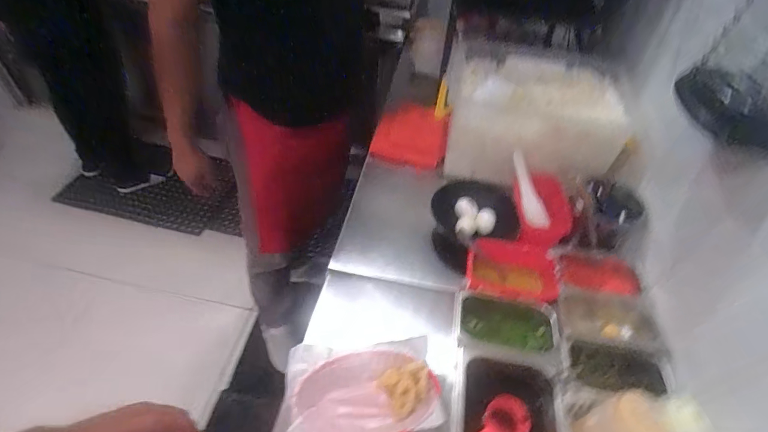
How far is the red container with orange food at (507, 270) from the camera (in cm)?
76.2
